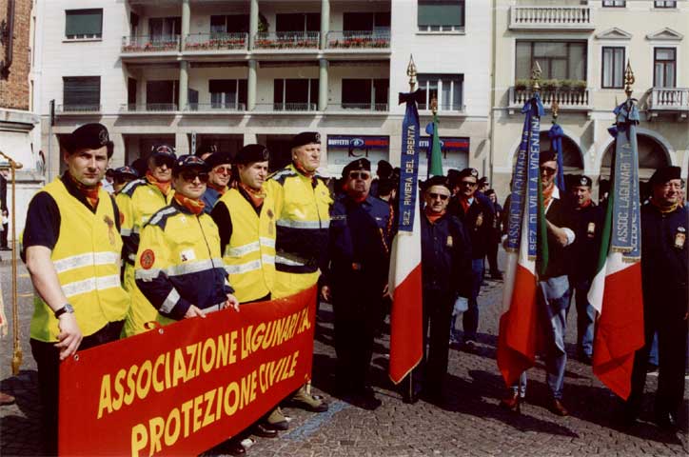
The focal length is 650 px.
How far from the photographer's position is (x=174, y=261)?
159 inches

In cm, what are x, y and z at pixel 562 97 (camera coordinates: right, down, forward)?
(969, -580, 2880)

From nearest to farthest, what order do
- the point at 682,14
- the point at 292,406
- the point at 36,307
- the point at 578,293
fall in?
1. the point at 36,307
2. the point at 292,406
3. the point at 578,293
4. the point at 682,14

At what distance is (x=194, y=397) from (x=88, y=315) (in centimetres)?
82

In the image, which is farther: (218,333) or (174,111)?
(174,111)

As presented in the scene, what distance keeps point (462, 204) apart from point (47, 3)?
31.3 m

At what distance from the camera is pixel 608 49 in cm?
2886

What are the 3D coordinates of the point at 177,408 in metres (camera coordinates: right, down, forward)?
(-0.98, 1.05, 3.80)

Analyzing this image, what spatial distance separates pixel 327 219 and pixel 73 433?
10.2ft

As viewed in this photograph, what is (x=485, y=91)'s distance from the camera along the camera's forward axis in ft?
96.8

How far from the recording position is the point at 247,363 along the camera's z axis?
14.8ft

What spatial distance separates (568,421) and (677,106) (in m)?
26.9

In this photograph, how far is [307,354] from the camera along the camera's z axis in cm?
554

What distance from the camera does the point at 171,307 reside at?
3.95 m

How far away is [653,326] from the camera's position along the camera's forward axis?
5.25 meters

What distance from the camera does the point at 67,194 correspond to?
354 centimetres

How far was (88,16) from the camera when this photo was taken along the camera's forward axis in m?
32.6

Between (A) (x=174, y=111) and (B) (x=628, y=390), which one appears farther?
(A) (x=174, y=111)

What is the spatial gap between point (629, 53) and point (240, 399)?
2909cm

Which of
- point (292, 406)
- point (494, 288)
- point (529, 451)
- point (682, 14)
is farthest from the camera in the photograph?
point (682, 14)

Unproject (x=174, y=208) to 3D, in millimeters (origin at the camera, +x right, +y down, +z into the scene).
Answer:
(-1088, -131, 4160)

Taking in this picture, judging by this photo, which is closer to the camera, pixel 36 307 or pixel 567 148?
pixel 36 307

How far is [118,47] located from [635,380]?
3218cm
